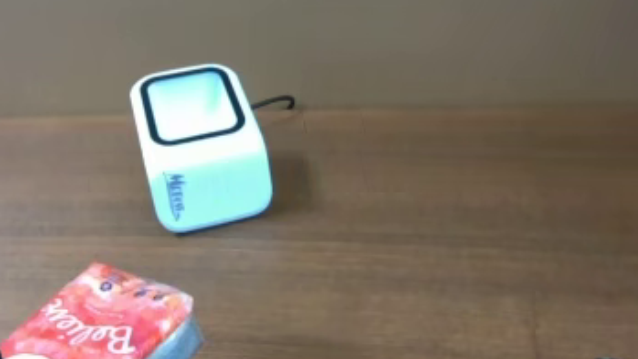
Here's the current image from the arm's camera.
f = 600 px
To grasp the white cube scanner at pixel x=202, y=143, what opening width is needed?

3.4 inches

